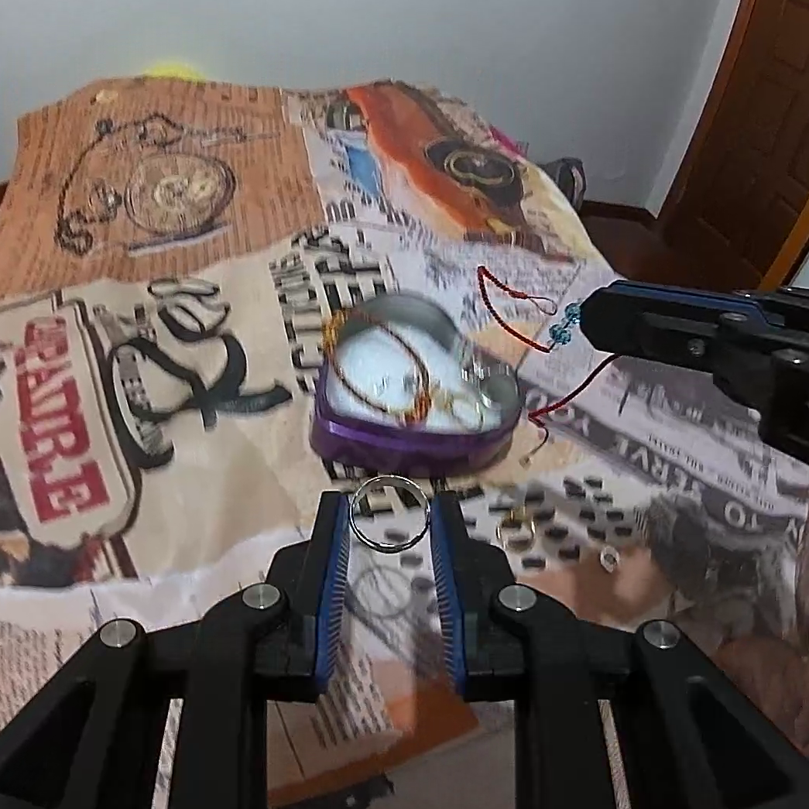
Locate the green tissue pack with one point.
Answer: I don't see the green tissue pack anywhere in the frame.
Can you see the purple heart-shaped tin? Return a boolean.
Answer: true
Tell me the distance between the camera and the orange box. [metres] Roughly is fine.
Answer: No orange box in view, so I can't say.
